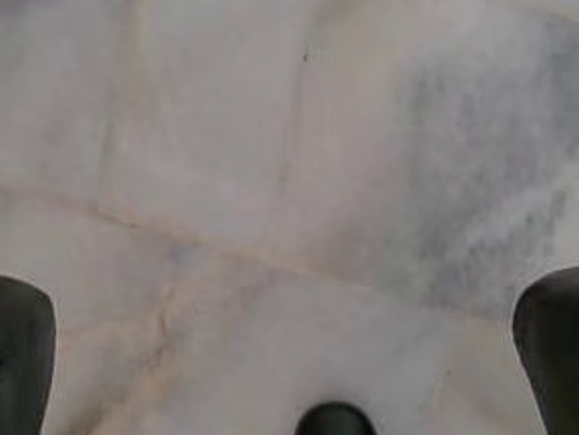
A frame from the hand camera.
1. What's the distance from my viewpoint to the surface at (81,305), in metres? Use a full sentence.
The surface at (81,305) is at a depth of 0.645 metres.
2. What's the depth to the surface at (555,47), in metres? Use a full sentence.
In this image, the depth of the surface at (555,47) is roughly 0.659 metres.
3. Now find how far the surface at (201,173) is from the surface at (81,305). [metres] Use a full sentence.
The straight-line distance between the surface at (81,305) and the surface at (201,173) is 0.143 metres.
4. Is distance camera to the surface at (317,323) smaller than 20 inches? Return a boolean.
False
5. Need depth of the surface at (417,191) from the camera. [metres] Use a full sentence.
The distance between the lens and the surface at (417,191) is 0.649 metres.
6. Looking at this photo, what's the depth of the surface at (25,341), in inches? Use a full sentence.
The range from the camera to the surface at (25,341) is 3.4 inches.
